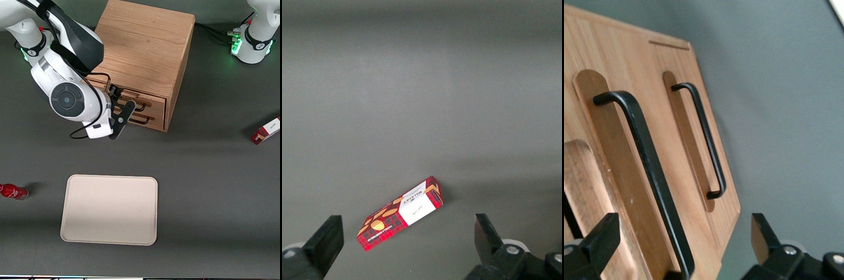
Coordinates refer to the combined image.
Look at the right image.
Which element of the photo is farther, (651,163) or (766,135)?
(766,135)

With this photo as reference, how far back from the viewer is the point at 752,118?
15.88 inches

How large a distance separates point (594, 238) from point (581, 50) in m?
0.134

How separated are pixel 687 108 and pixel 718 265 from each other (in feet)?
0.748

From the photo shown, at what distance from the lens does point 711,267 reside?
295 millimetres

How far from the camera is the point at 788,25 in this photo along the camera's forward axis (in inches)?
13.54

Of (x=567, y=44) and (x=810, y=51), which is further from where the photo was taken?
(x=810, y=51)

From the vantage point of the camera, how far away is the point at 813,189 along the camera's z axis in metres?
0.398

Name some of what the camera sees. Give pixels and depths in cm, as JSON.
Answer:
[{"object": "top drawer", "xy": [618, 174], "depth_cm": 16.4}]

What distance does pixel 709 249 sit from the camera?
297 mm

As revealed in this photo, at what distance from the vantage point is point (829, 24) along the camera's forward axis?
0.326m

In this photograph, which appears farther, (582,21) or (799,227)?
(799,227)

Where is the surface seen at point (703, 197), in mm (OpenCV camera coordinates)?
(-1, 79, 309)

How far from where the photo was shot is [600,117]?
0.161 meters

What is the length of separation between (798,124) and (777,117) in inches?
1.43

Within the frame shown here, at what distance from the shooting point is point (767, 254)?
10.2 cm

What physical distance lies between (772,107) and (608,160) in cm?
30.1

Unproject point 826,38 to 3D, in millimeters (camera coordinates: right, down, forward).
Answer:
(179, -149, 331)
